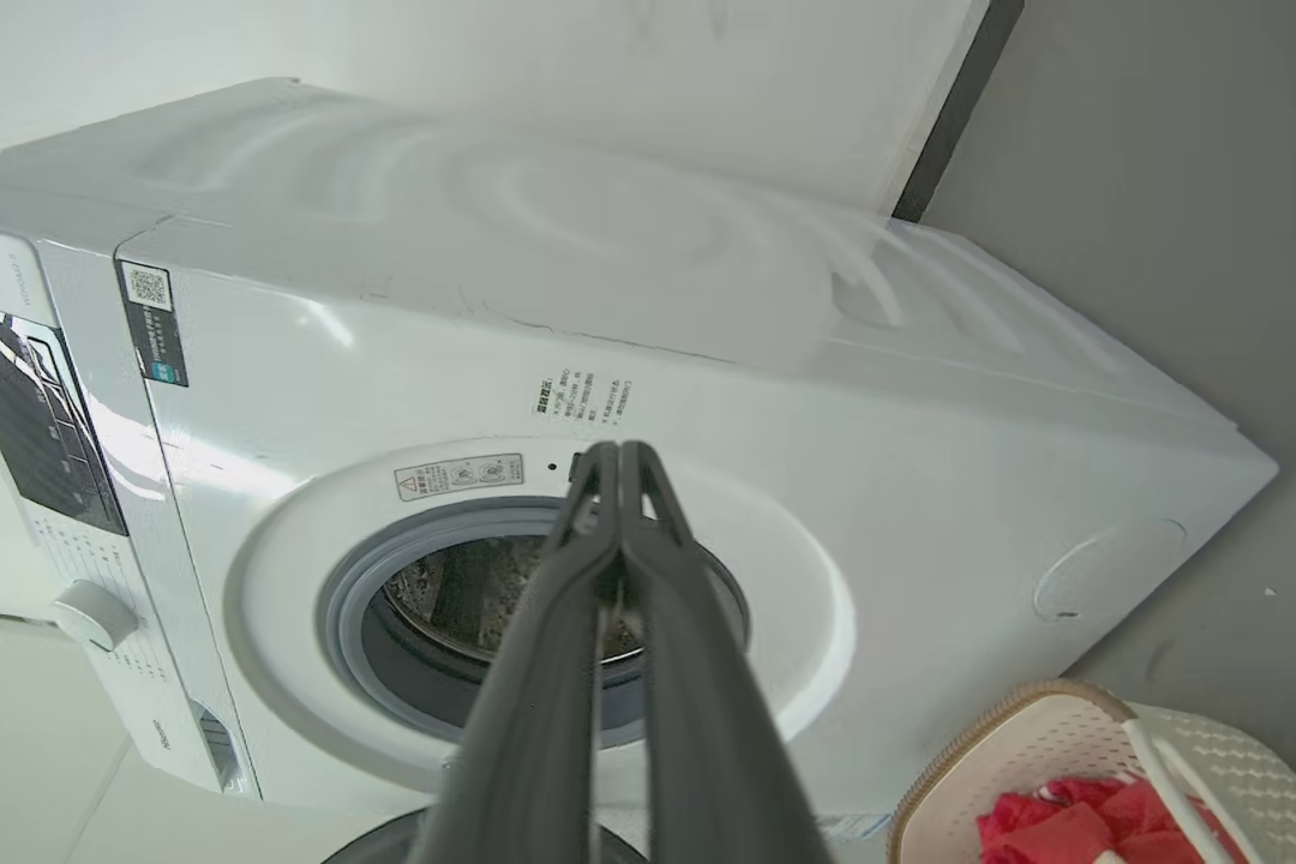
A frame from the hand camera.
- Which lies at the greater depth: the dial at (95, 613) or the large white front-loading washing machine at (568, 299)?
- The dial, by depth.
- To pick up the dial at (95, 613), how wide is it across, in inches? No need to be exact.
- I'd put it at 2 in.
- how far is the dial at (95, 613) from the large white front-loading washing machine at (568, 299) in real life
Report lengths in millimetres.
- Close to 411 mm.
